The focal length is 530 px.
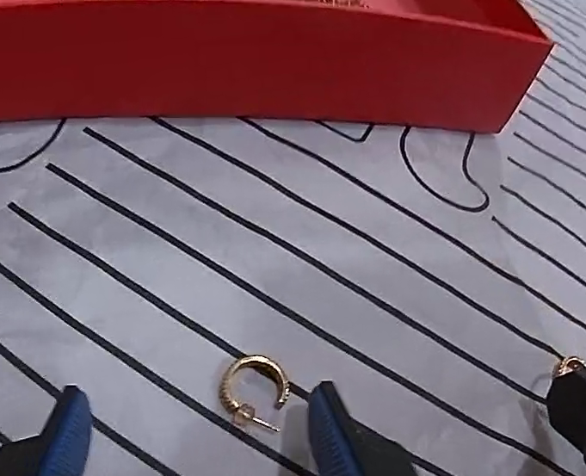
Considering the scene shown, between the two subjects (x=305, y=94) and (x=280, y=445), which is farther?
(x=305, y=94)

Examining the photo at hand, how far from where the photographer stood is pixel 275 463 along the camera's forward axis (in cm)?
12.5

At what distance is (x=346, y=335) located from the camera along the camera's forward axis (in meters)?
0.15

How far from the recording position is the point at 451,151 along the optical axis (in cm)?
20.1

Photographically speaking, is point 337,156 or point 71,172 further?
point 337,156

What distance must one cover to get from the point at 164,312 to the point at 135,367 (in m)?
0.02

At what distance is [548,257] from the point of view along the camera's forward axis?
0.604ft

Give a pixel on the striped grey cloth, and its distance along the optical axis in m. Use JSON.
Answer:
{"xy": [109, 257], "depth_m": 0.146}

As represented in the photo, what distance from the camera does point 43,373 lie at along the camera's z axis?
123mm

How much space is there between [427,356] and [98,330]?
0.310ft

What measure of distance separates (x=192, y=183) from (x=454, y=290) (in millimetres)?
91

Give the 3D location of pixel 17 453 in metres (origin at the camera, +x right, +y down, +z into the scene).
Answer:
(-0.049, 0.040, 0.082)

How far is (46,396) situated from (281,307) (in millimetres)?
69

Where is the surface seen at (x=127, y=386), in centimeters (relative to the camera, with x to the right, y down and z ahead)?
(-4.2, 3.8, 12.7)

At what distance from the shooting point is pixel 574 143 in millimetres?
228

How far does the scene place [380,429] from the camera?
13.6cm

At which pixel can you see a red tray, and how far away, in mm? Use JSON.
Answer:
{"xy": [195, 77], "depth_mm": 163}

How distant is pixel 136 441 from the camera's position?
12.0 centimetres
